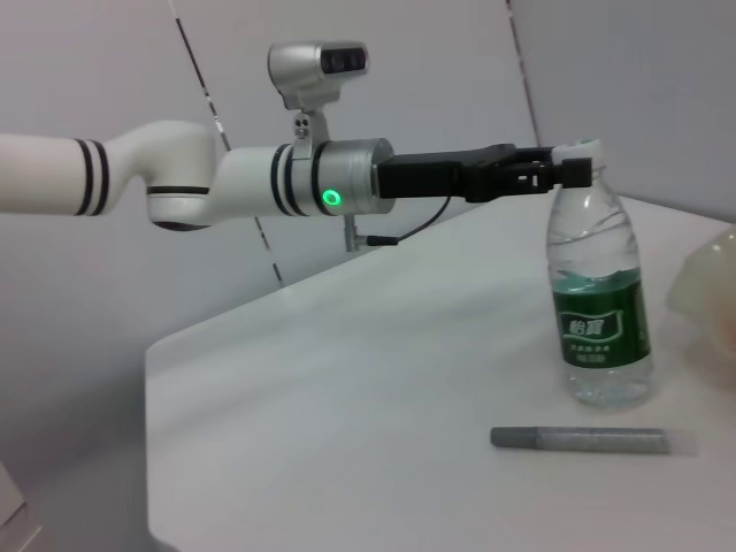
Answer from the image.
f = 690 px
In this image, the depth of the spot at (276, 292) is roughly 88 cm.
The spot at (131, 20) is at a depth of 79 cm.
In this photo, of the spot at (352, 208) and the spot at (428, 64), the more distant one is the spot at (428, 64).
